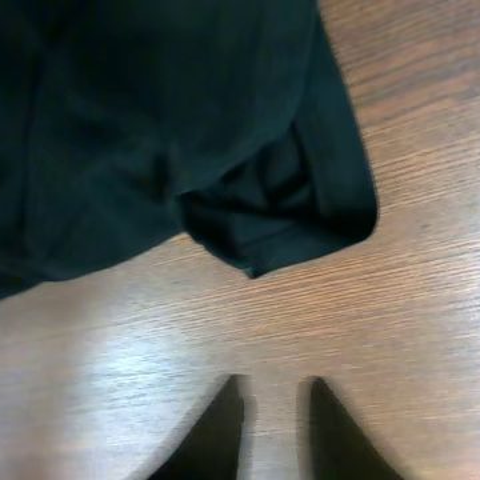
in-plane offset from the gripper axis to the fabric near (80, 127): left 9.5 centimetres; up 3.3 centimetres
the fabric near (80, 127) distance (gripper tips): 17.3 centimetres
